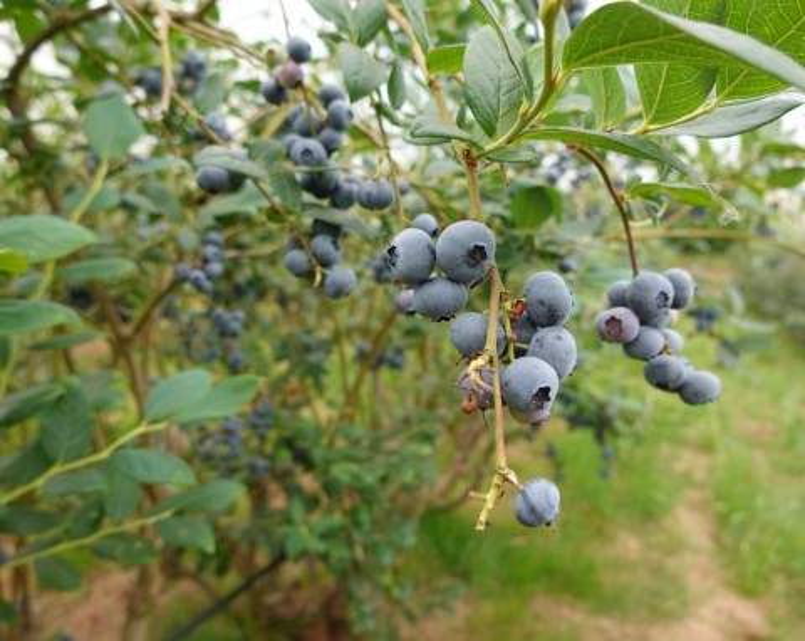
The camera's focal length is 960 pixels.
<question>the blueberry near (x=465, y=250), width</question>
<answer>For the blueberry near (x=465, y=250), the width is 0.016 metres.</answer>
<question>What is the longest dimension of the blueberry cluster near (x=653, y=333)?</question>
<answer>The overall length of the blueberry cluster near (x=653, y=333) works out to 0.047 metres.</answer>
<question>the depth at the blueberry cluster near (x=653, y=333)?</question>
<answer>The blueberry cluster near (x=653, y=333) sits 0.319 metres from the camera.</answer>
